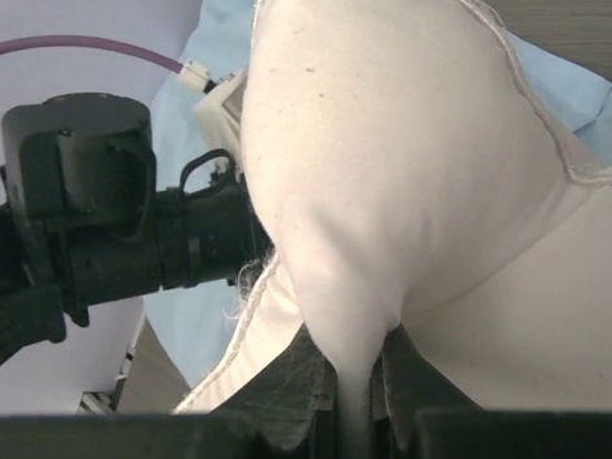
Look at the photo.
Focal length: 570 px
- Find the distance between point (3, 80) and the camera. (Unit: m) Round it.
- Close to 0.67 m.
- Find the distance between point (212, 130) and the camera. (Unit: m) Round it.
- Close to 0.38 m.
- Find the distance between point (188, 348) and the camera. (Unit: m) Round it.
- Close to 0.69 m.
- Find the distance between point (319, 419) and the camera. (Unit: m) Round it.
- Close to 0.07 m.
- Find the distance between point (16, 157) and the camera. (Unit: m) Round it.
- Close to 0.28 m.
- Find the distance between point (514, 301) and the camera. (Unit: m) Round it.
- Close to 0.19 m.
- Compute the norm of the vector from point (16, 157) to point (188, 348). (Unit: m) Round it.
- Approximately 0.44 m.
